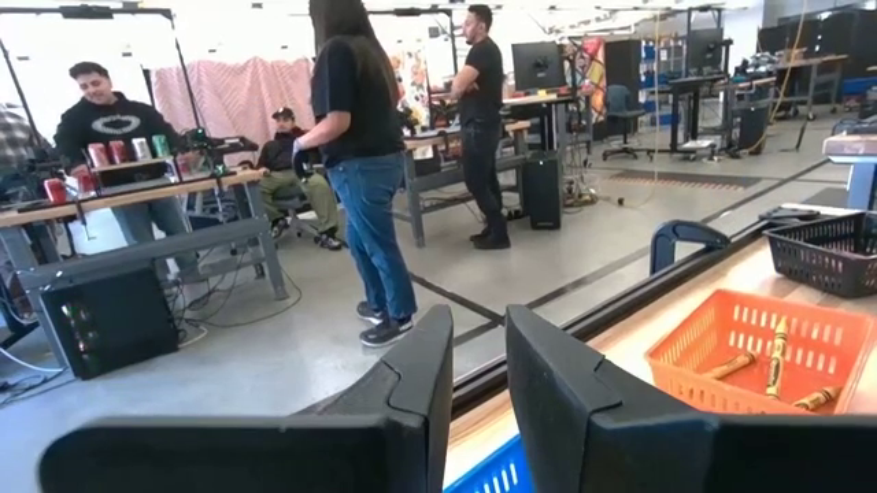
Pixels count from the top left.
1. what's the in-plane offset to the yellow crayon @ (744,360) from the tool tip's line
252 mm to the right and 165 mm down
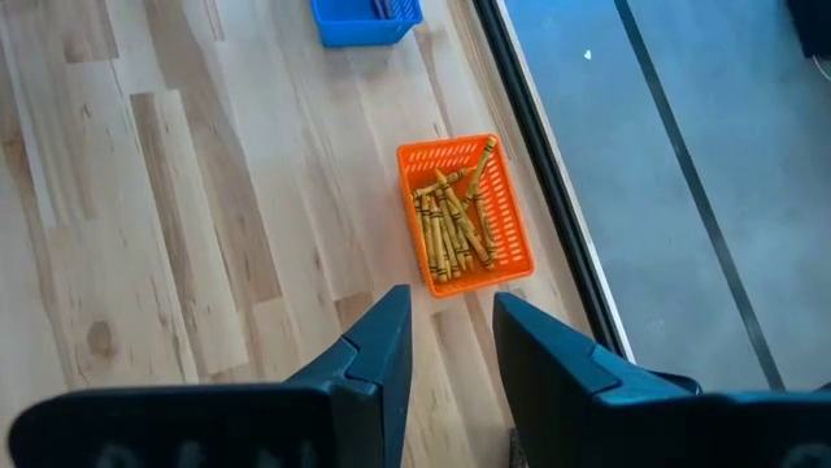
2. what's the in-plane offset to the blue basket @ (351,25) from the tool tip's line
85 mm to the left and 107 mm up
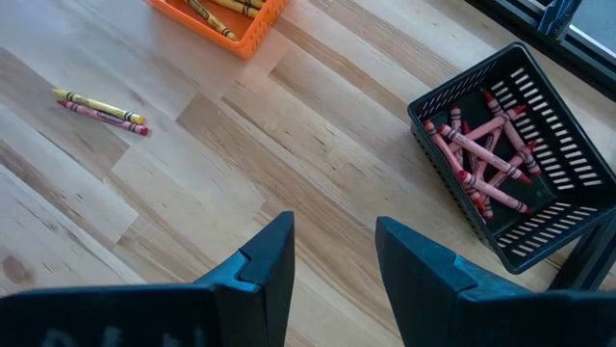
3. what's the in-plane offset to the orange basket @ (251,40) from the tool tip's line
66 mm to the left and 70 mm up
